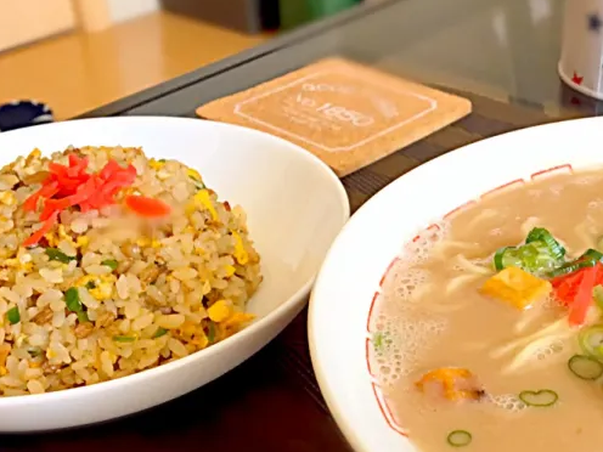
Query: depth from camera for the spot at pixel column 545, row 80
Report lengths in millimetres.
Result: ~689 millimetres
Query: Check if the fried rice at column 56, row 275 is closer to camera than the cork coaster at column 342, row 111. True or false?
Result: true
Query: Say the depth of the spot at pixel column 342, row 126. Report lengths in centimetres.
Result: ~63.6 centimetres
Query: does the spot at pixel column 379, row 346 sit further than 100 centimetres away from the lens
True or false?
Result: false
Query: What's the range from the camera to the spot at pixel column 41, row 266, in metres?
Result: ~0.499 metres
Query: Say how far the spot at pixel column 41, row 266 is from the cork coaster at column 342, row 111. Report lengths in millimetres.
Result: ~189 millimetres
